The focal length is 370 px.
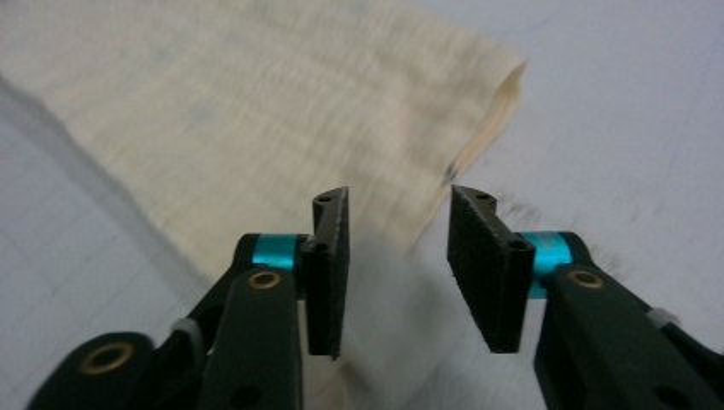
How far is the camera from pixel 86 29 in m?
0.206

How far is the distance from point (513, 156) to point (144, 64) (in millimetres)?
183

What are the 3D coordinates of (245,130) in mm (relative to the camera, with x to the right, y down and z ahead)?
(-50, -32, 160)

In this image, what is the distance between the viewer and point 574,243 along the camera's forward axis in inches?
2.95

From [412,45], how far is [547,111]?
7.2cm

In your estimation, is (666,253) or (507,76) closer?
(666,253)

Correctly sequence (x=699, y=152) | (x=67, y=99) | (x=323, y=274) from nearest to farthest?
(x=323, y=274)
(x=699, y=152)
(x=67, y=99)

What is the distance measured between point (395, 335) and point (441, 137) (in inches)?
3.21

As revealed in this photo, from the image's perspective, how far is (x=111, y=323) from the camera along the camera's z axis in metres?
0.120

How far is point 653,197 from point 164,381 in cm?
16.0

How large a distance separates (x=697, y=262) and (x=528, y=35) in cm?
12.5

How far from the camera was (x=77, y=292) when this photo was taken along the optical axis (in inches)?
4.95

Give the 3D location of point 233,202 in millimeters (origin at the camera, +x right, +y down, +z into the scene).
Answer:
(-49, -1, 142)

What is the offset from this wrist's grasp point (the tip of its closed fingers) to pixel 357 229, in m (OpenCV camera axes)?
(-0.010, 0.003, 0.021)

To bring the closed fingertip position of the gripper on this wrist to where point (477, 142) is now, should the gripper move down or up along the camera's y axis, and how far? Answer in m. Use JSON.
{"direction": "up", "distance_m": 0.032}

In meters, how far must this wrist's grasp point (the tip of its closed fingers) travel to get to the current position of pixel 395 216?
0.023

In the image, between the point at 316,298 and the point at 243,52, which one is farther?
the point at 243,52

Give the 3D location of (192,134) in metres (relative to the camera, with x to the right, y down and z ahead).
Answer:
(-0.074, -0.031, 0.161)

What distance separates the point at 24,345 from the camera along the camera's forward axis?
117mm

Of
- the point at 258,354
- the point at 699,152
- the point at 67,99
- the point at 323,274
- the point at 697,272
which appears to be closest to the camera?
the point at 258,354

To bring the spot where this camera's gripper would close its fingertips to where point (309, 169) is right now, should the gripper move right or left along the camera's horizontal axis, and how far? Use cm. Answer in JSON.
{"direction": "left", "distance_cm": 2.9}

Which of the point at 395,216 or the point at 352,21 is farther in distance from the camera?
the point at 352,21

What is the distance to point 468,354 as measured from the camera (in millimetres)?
110

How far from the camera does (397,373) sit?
0.108 m

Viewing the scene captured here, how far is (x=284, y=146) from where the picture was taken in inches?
6.09

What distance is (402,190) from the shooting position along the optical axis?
141mm

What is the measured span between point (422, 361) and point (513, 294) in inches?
1.98
